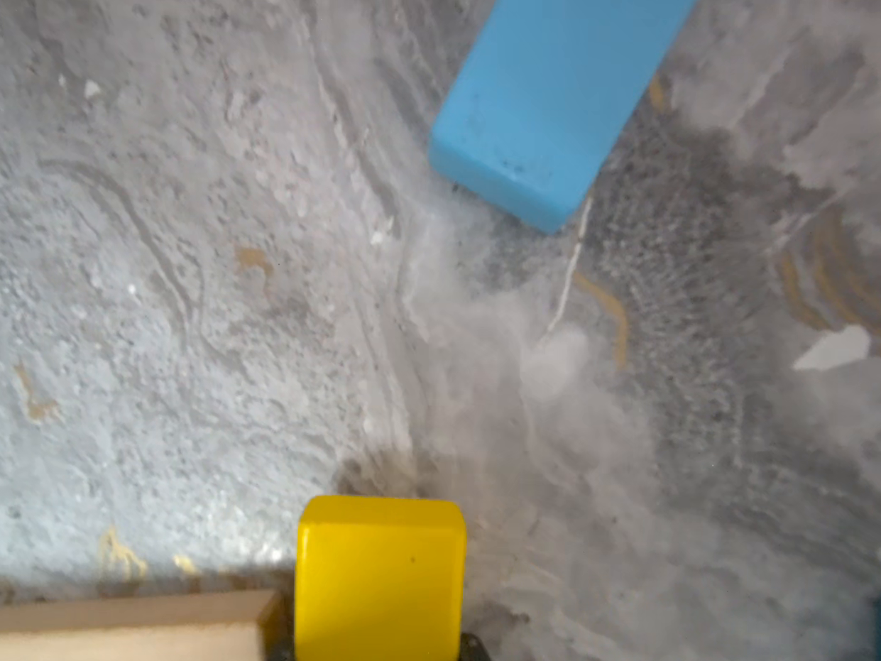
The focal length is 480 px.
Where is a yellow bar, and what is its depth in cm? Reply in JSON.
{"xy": [380, 552], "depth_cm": 8.0}
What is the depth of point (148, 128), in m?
0.10
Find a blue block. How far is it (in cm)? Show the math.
Position in the image: (578, 34)
Edge pixels: (485, 24), (634, 107)
Span in pixels = √((634 − 485)² + (107 − 24)²) = 171 px
True span ≈ 2.7 cm
Depth = focal length × true span ÷ span in pixels = 480 × 2.7 ÷ 171 = 7.6 cm
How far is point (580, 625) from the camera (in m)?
0.10
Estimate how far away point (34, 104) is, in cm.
10.6
